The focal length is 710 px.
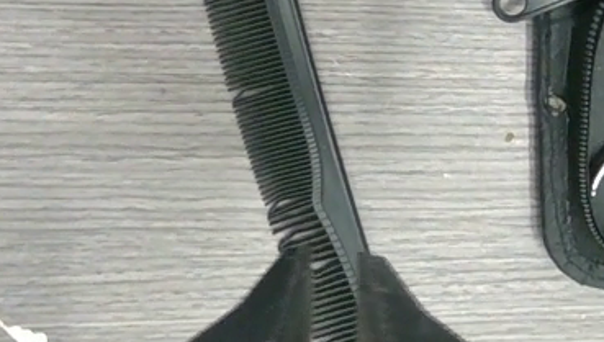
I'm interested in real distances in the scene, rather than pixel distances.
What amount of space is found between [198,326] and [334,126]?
0.250ft

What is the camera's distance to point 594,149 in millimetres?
191

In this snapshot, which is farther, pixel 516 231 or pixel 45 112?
pixel 516 231

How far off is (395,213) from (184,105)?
67 mm

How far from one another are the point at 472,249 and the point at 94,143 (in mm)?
112

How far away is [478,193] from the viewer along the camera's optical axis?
0.664ft

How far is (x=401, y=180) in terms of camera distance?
0.654 ft

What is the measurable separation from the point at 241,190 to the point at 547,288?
0.10 metres

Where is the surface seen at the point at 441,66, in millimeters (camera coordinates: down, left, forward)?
(-28, -37, 186)

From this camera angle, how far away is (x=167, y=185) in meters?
0.20

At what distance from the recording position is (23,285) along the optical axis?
0.21m

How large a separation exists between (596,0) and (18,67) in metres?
0.14

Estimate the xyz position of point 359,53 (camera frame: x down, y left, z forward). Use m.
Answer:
(-0.031, -0.015, 0.184)

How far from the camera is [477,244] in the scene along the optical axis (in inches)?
8.25

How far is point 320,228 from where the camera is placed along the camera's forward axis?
20.2 cm

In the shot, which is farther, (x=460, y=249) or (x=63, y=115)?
(x=460, y=249)

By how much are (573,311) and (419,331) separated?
147mm

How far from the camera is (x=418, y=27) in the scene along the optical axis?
0.595ft

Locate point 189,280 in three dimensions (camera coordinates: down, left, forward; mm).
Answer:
(32, 33, 210)

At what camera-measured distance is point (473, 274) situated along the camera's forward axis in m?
0.21
